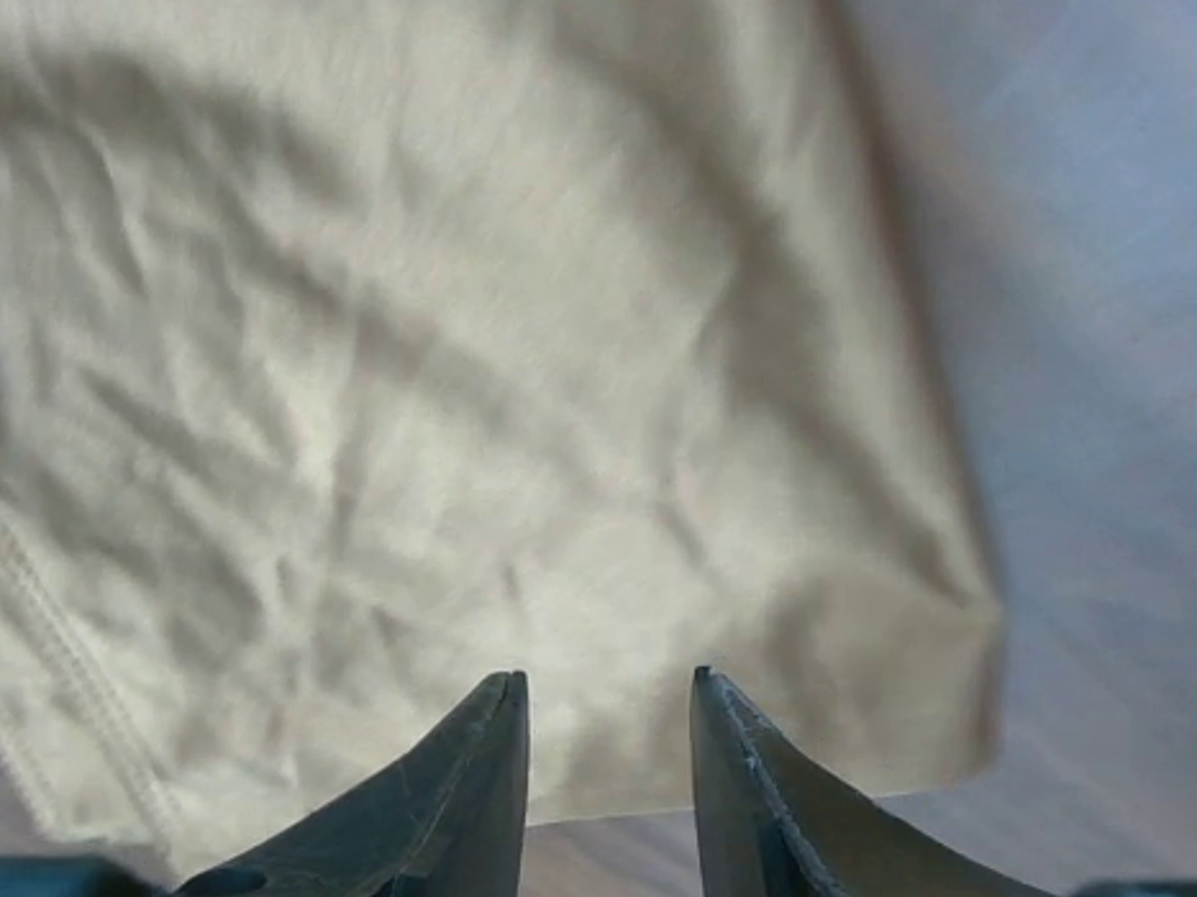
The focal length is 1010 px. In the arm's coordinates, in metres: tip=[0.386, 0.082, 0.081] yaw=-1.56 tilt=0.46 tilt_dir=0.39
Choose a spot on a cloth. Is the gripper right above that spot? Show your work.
Cloth: at (301, 337)
Going straight down, the gripper lands at: (668, 519)
Gap right in the image ~ -0.078 m
Gap up in the image ~ 0.035 m
Image right, in the arm's axes = (cos(yaw), sin(yaw)) = (cos(-1.56), sin(-1.56)) = (0.011, -1.000)
Image up, in the arm's axes = (-sin(yaw), cos(yaw)) = (1.000, 0.011)
Move = gap right * image right + gap up * image up = -0.078 * (0.011, -1.000) + 0.035 * (1.000, 0.011) = (0.034, 0.078) m
Goal = tip + move = (0.386, 0.082) + (0.034, 0.078) = (0.420, 0.160) m
Length of the move = sqrt(0.034**2 + 0.078**2) = 0.085 m
Lined up (within 0.02 m)? 0.085 >= 0.02, so no
